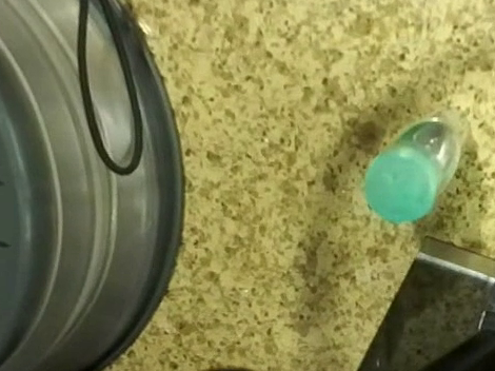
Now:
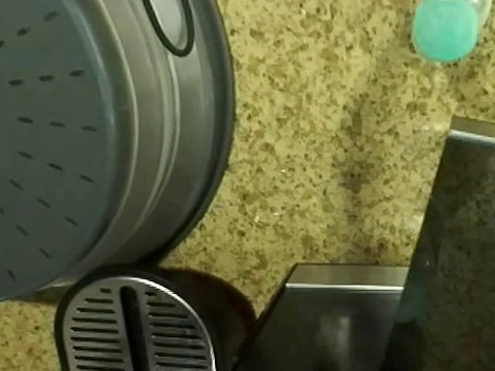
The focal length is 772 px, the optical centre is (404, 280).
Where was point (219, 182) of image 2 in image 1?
[155, 308]
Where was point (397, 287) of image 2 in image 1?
out of view
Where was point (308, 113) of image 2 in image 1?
[259, 245]
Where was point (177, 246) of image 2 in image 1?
out of view
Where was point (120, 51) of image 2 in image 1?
[50, 164]
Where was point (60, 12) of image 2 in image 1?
out of view
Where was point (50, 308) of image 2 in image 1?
out of view
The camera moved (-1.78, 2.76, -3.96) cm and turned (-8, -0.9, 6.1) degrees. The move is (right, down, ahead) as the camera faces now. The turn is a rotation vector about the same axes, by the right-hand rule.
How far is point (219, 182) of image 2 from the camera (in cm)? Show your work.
Match in image 1: (155, 308)
Lens distortion: small
Corrected for the turn = (155, 308) rotated by (8, 0.9, -6.1) degrees = (166, 226)
Shift in x = 166 - 219 = -53 px
Pixels from centre = 166 - 404 = -238 px
Depth = (focal length * move right - pixels from centre * move ahead) / shift = (772 * (-1.78) - (-238) * (-3.96)) / (-53) = (-1374.16 - 942.48) / (-53) = -2316.64 / (-53) = 43.7 cm
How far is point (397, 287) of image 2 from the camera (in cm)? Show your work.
Match in image 1: out of view, so can't triangulate
Estimated depth: about 39.8 cm
